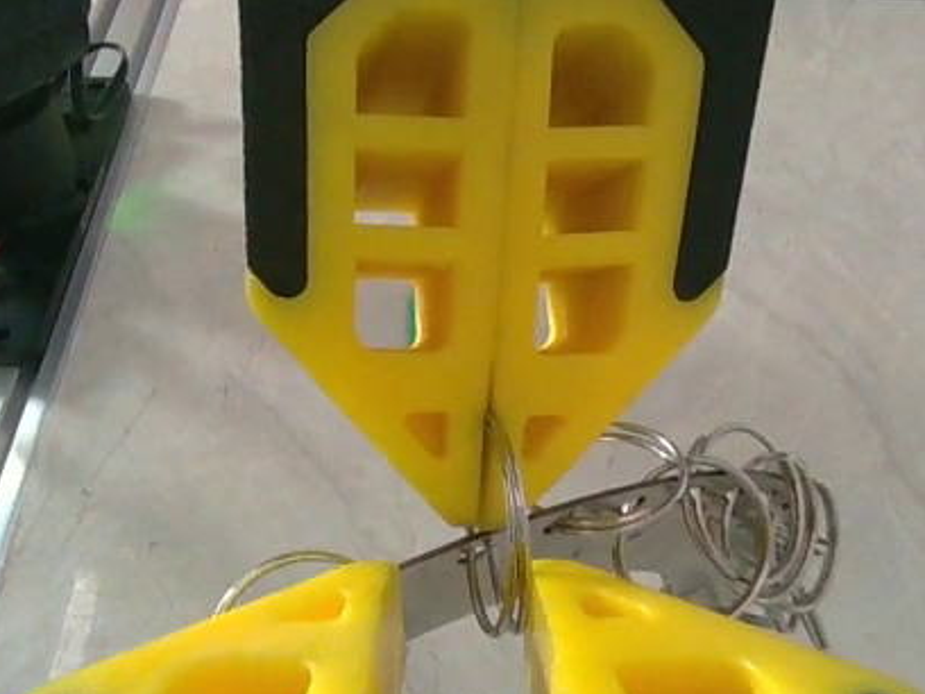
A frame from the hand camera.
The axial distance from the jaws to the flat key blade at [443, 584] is 11 mm.
